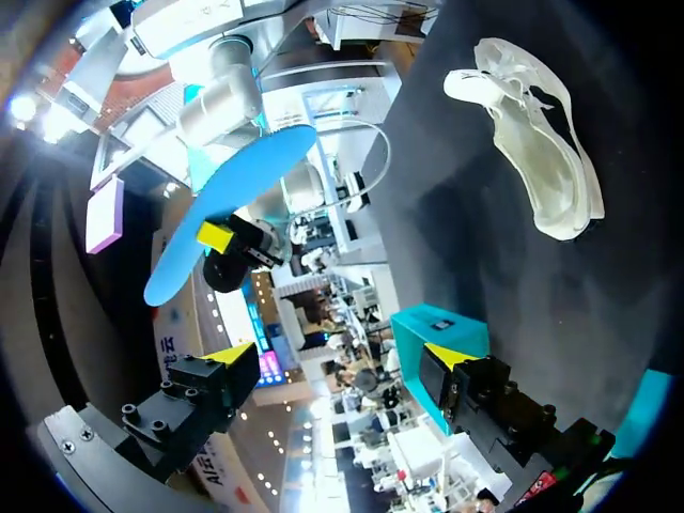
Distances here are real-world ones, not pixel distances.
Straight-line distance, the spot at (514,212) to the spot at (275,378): 6.97 m.
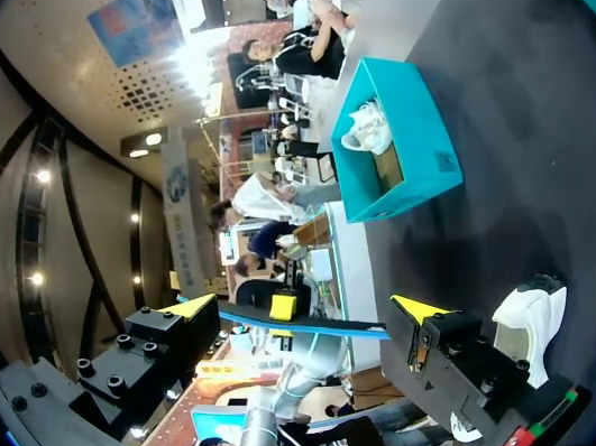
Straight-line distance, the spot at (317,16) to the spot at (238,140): 5.50 m.
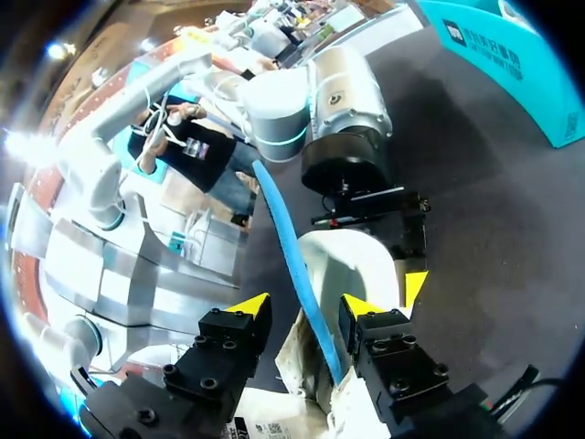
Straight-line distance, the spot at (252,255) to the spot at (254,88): 0.35 m.
